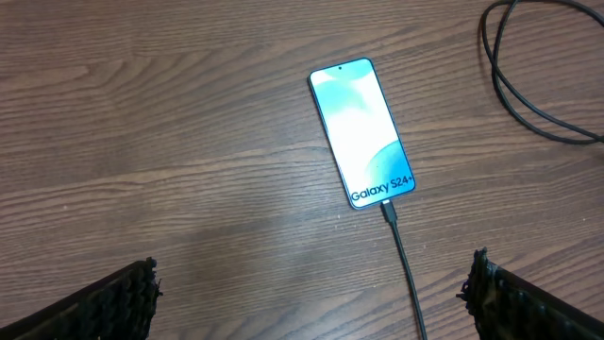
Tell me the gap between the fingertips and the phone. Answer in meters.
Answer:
0.256 meters
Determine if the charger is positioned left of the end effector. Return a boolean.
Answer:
false
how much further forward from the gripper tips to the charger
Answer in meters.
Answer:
0.182 meters
